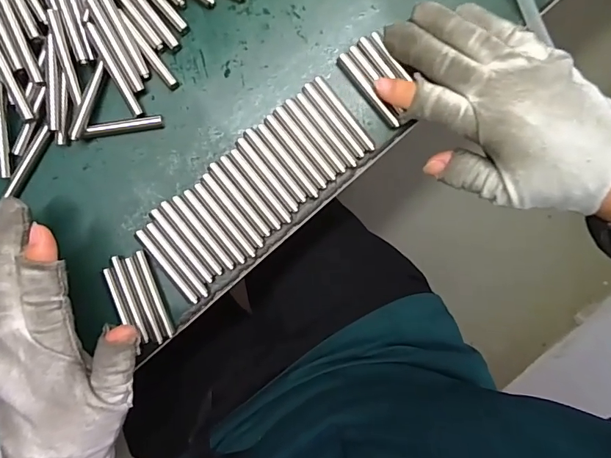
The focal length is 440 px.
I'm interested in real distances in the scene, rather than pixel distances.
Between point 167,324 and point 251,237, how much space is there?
0.08 metres

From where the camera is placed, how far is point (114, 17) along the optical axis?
0.27 meters

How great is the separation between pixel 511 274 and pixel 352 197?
1.501ft

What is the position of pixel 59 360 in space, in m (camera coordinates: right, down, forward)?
(-0.131, 0.070, 0.232)

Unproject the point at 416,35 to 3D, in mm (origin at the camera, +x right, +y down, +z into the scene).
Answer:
(66, -115, 261)

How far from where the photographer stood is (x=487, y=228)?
1105 mm

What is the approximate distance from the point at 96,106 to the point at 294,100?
0.416 ft

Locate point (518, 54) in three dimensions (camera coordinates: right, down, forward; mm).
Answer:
(124, -102, 255)

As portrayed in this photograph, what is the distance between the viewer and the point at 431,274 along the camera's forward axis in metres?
1.16

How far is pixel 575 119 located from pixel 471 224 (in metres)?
0.91

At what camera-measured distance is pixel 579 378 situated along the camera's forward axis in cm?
111.0

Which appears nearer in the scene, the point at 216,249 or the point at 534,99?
the point at 534,99

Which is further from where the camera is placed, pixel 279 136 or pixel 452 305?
pixel 452 305

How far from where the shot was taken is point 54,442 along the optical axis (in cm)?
23.5

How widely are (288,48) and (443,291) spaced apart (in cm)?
99.9

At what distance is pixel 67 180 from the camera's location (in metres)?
0.28

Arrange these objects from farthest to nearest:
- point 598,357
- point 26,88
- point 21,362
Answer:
point 598,357 > point 26,88 > point 21,362

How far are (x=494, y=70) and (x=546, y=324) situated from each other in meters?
1.07

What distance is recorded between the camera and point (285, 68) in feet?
0.94

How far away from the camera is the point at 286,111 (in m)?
0.28

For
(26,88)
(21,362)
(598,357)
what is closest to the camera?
(21,362)

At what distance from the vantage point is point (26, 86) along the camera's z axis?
271 mm
